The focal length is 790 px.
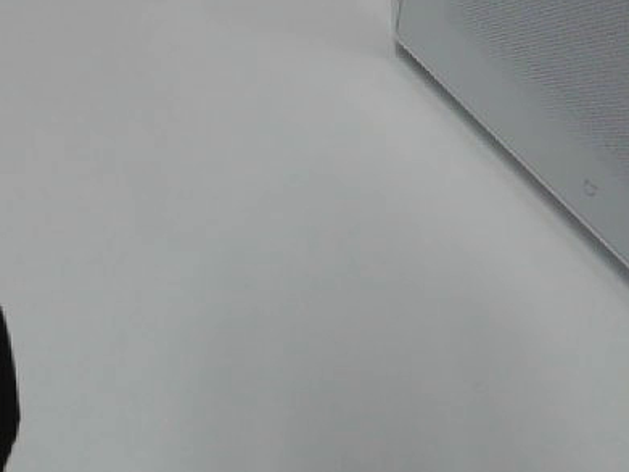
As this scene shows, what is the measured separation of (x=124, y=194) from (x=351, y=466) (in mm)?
196

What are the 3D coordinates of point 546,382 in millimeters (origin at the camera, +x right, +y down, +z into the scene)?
(112, 70, 392)

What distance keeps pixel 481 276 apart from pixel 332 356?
0.094 meters

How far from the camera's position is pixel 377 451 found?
0.368 metres

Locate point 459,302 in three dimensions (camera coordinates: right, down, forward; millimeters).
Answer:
(75, 34, 418)

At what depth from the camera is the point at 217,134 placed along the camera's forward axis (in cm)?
48.2

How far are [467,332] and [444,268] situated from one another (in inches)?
1.54

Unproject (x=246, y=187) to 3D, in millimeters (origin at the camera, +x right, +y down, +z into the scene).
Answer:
(-39, -28, 458)

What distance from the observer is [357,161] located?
0.473m

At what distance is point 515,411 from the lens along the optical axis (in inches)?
15.07

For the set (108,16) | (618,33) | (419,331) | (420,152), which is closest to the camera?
(618,33)

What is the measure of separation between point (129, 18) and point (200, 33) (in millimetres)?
51

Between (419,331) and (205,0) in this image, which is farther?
(205,0)

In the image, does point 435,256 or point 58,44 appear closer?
point 435,256

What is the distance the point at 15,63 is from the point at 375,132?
0.238 m

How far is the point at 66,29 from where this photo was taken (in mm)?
534

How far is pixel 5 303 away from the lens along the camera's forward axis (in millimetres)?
405

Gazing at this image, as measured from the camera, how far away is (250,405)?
37.9 cm

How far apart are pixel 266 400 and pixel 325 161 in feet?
0.503

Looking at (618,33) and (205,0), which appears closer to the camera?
(618,33)

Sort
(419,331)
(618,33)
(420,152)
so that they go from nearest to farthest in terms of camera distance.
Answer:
(618,33)
(419,331)
(420,152)

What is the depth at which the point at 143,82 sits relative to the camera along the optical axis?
19.91 inches

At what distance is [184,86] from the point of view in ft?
1.661
